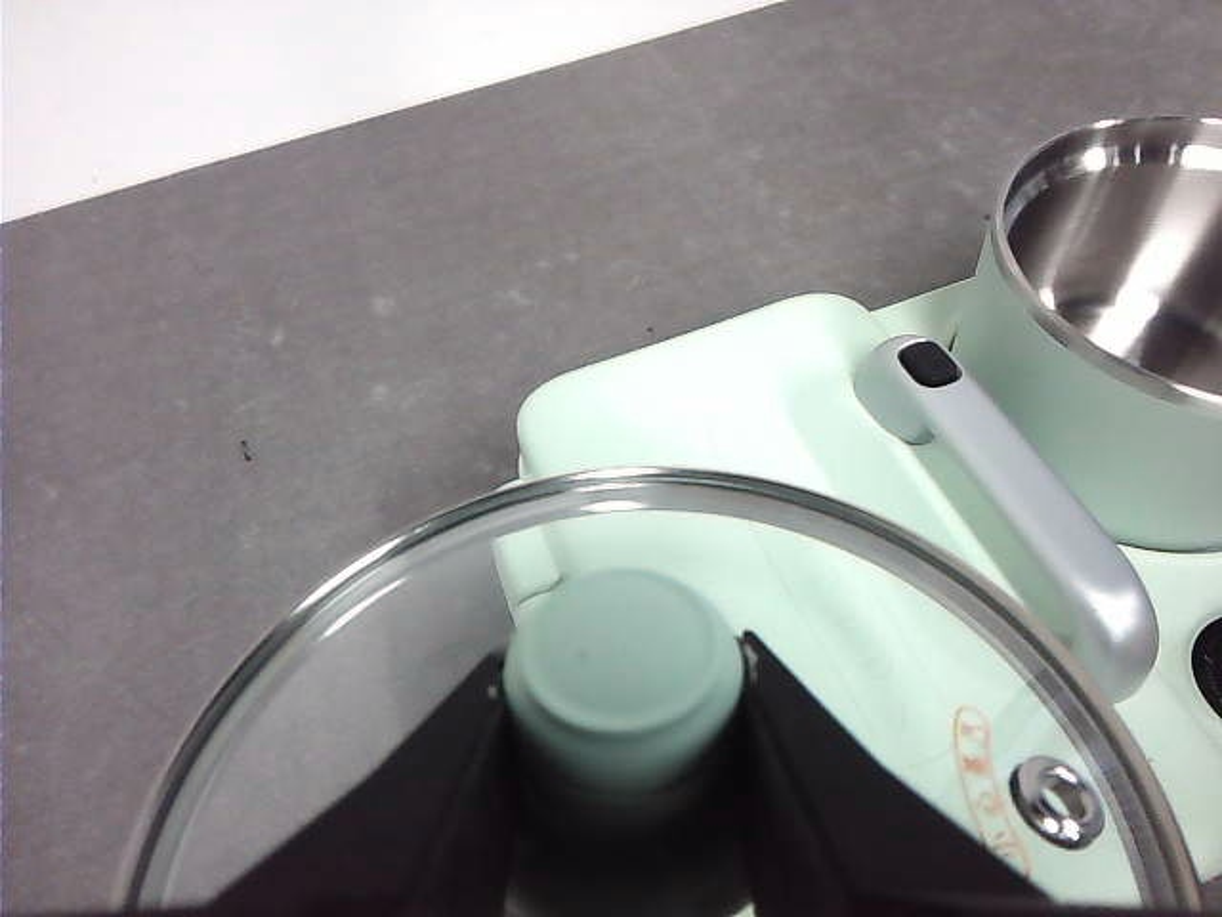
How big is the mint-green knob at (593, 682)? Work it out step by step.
Actual size ≈ 2.8 cm
Endpoints: (505, 682), (741, 682)
Apparent size = 741 - 505 = 236 px
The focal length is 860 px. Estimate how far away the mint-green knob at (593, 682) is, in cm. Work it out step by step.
Distance = focal length · actual size / apparent size = 860 · 2.8 / 236 = 10.2 cm
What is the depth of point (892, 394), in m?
0.320
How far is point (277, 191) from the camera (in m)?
0.601
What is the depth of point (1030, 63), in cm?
62.9
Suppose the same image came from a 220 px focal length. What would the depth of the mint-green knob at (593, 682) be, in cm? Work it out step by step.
Distance = focal length · actual size / apparent size = 220 · 2.8 / 236 = 2.6 cm
